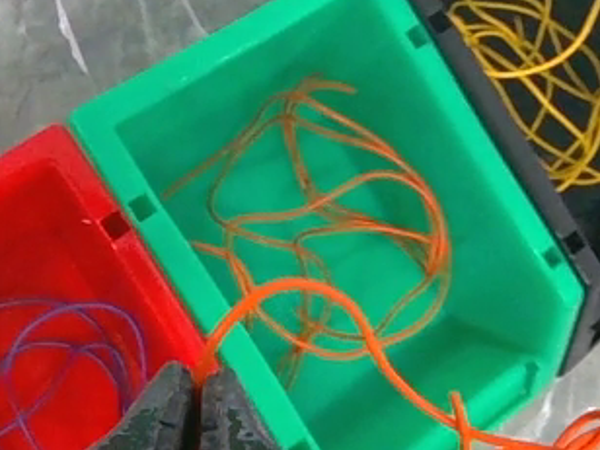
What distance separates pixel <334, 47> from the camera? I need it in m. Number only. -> 0.318
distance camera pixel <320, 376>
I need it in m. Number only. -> 0.341
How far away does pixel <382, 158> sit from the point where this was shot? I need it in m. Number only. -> 0.336
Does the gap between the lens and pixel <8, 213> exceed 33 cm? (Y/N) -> N
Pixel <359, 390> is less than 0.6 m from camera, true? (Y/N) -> Y
